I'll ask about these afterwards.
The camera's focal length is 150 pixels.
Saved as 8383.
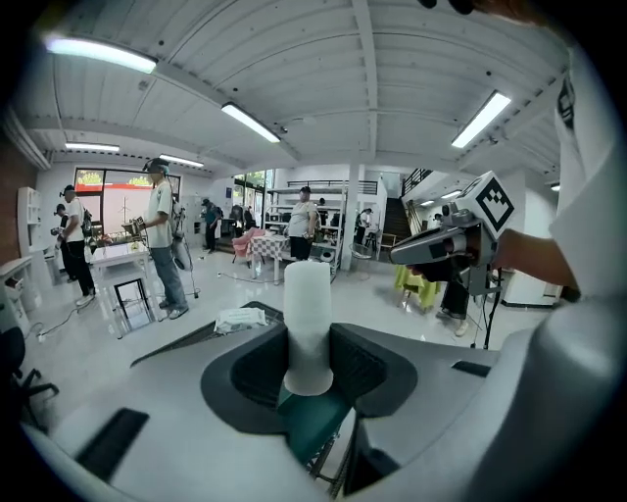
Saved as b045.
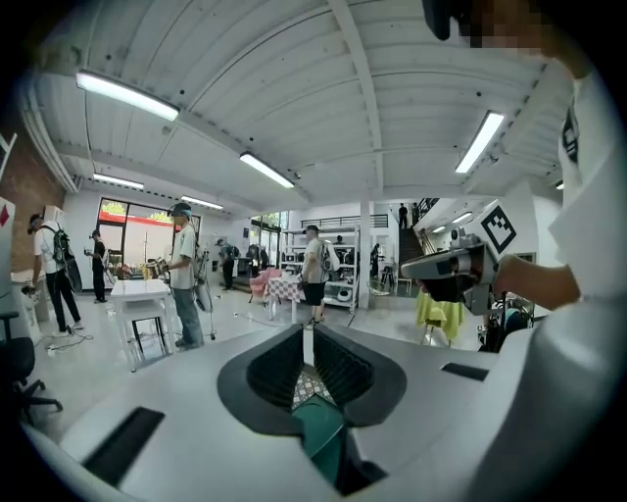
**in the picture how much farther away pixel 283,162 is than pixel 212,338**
0.82 m

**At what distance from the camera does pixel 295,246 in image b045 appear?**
3.70 m

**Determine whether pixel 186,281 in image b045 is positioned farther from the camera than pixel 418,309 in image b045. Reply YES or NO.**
NO

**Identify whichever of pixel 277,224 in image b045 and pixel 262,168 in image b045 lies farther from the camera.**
Pixel 277,224 in image b045

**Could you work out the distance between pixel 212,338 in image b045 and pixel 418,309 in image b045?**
2.86 m

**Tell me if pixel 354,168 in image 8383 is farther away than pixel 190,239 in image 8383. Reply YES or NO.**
NO

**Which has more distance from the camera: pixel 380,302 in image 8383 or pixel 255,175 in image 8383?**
Pixel 255,175 in image 8383

